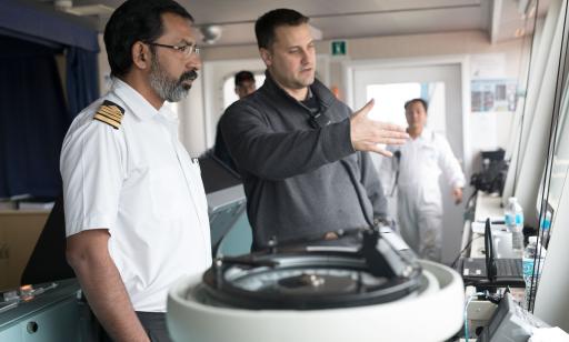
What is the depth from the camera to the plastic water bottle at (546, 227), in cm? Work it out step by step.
Opposite edges: (548, 210), (543, 246)
True size across the line of sight ≈ 14.2 cm
Apparent size = sqrt((548 - 543)^2 + (246 - 210)^2) = 36 px
Focal length ≈ 700 px
Distance from the camera = focal length * true size / apparent size = 700 * 14.2 / 36 = 276.1 cm
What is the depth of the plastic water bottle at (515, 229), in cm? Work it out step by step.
Opposite edges: (512, 196), (517, 256)
True size across the line of sight ≈ 28.4 cm
Apparent size = sqrt((517 - 512)^2 + (256 - 196)^2) = 60 px
Distance from the camera = focal length * true size / apparent size = 700 * 28.4 / 60 = 331.3 cm
